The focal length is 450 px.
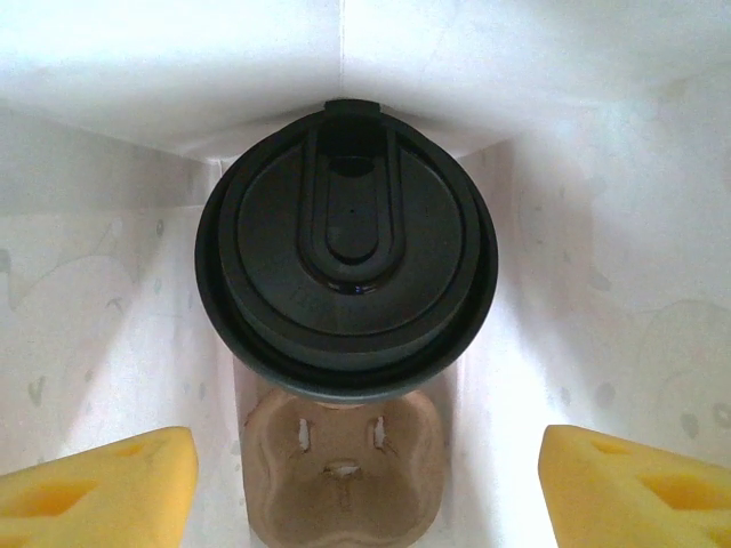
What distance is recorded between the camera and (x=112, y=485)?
0.07 metres

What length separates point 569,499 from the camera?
0.08 metres

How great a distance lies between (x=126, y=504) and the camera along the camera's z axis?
68 mm

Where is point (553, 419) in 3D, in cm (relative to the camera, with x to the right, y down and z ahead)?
(5.9, 4.4, 14.1)

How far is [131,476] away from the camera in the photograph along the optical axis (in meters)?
0.07

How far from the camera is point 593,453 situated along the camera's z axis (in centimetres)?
7.6

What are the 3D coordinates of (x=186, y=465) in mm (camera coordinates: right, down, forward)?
(-36, 37, 90)

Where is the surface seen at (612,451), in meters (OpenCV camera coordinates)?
(0.043, 0.030, 0.077)

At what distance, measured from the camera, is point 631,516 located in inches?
2.49

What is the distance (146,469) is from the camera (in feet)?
0.24

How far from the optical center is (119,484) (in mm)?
68

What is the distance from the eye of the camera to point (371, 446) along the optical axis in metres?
0.27
